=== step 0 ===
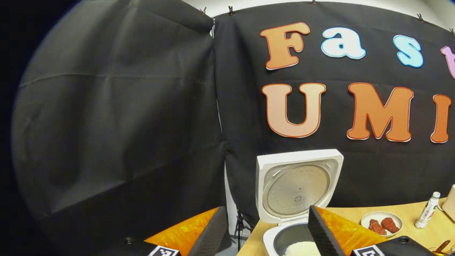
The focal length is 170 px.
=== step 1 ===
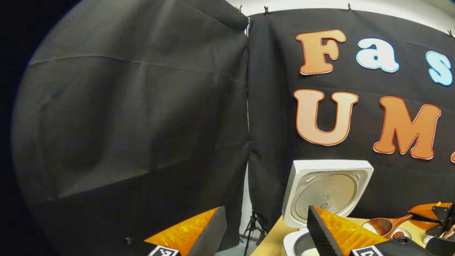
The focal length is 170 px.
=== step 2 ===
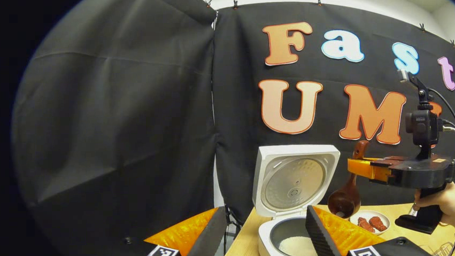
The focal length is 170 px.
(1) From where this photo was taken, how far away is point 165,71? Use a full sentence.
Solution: Seen from the camera, point 165,71 lies at a depth of 66.0 cm.
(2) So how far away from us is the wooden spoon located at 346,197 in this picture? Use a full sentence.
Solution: Looking through the camera, the wooden spoon located at 346,197 is about 25.7 cm away.
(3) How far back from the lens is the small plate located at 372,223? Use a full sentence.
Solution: The small plate located at 372,223 sits 41.1 cm from the camera.
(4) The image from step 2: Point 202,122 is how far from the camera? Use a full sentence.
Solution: Point 202,122 lies at roughly 91.4 cm from the camera.
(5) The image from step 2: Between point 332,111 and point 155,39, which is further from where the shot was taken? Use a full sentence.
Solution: Given point 155,39 and point 332,111, the farther one from the lens is point 332,111.
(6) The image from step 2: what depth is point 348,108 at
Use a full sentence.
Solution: The distance between the lens and point 348,108 is 67.1 cm.
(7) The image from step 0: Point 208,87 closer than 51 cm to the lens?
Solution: no
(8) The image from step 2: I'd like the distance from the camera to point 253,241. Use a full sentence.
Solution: The distance from the camera to point 253,241 is 47.2 cm.
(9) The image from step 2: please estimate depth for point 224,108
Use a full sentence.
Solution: Looking through the camera, point 224,108 is about 96.5 cm away.
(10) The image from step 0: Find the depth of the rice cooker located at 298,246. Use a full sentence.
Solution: The distance from the camera to the rice cooker located at 298,246 comes out to 37.7 cm.
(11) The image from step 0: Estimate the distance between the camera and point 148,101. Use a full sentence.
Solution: The depth at point 148,101 is 61.6 cm.
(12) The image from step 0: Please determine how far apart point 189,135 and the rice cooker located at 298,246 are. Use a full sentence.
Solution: In the real scene, point 189,135 and the rice cooker located at 298,246 are separated by 68.4 cm, point to point.
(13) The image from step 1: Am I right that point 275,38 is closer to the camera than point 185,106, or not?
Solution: no
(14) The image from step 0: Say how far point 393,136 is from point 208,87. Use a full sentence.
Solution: The real-world distance between point 393,136 and point 208,87 is approximately 103.2 cm.
